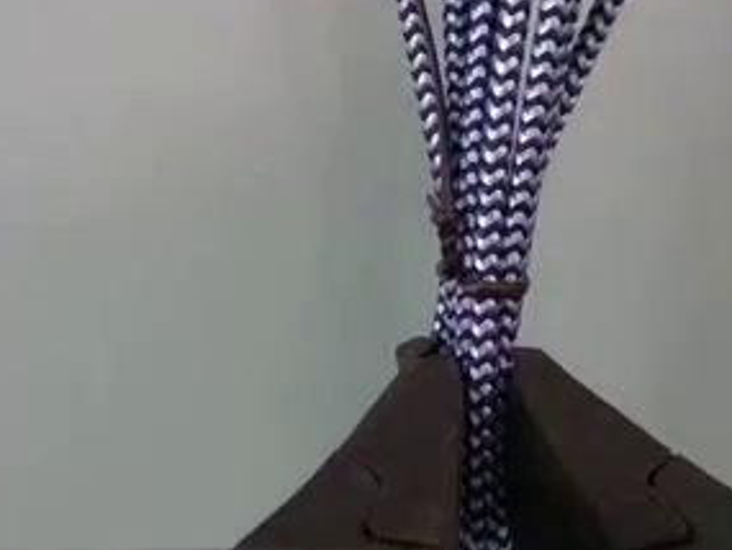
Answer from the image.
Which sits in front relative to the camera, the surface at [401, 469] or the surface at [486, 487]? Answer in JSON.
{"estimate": "surface at [401, 469]"}
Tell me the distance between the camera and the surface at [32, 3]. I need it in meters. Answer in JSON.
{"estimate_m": 0.160}
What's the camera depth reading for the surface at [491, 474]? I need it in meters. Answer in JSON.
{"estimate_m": 0.093}
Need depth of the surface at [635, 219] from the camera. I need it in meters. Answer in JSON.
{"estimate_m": 0.187}
